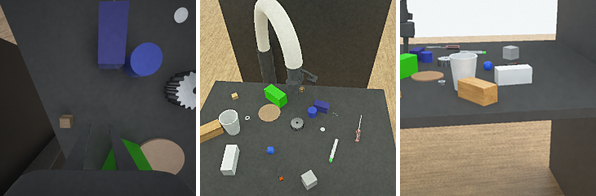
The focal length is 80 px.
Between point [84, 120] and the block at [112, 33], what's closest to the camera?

The block at [112, 33]

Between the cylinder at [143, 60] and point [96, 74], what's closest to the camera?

The cylinder at [143, 60]

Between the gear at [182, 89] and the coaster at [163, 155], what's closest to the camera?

The gear

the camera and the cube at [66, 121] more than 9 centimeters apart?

Yes

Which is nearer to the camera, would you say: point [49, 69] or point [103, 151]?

Point [49, 69]

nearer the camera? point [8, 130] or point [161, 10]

Point [161, 10]

